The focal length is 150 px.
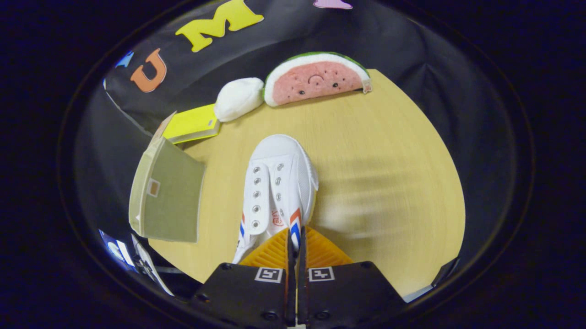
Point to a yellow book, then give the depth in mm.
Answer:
(192, 123), 426 mm

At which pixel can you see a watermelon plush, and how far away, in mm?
(316, 80), 302 mm

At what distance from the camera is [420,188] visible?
192mm

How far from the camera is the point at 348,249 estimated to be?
0.614 feet

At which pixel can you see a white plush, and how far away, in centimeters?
(238, 98), 35.8 centimeters

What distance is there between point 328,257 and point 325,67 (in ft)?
1.339

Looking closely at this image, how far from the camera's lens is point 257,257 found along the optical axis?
85 mm

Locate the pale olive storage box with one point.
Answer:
(167, 201)

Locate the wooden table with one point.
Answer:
(389, 151)

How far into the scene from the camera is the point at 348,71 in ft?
0.909

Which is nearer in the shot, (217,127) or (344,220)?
(344,220)

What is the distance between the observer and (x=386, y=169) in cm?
23.2

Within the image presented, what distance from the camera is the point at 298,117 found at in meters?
0.363

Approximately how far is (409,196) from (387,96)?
0.328 m

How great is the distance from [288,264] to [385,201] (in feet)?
0.652

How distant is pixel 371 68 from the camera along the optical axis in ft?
1.422

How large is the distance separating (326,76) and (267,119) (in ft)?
0.707

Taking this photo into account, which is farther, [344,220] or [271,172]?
[344,220]

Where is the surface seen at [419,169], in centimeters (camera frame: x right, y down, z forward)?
(23.2, 0.3, 20.7)

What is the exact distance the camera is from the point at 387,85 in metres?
0.345

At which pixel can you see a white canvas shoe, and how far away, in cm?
[279, 183], 14.9 cm

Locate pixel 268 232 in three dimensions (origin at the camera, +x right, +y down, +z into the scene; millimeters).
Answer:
(-28, 74, 132)
